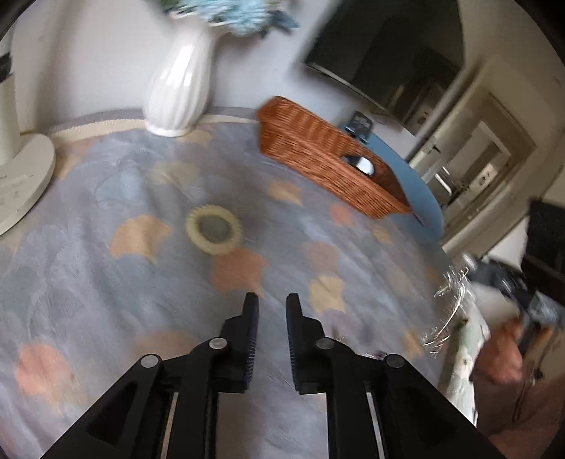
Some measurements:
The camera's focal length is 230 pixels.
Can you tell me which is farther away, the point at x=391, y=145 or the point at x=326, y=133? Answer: the point at x=391, y=145
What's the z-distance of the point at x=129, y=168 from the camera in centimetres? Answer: 20.1 centimetres
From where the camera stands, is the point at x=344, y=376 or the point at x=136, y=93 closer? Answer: the point at x=344, y=376
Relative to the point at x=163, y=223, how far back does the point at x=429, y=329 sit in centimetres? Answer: 9.1 centimetres
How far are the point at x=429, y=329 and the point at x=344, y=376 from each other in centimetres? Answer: 32.7 centimetres
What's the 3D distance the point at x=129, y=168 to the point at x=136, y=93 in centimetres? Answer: 15.9 centimetres
